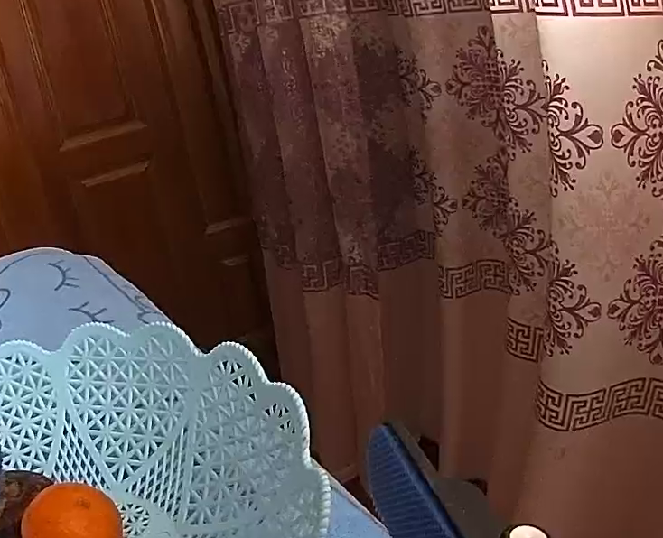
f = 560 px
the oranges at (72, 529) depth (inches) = 6
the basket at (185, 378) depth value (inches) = 9
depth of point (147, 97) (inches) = 41
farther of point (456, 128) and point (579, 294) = point (456, 128)
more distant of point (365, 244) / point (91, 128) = point (91, 128)
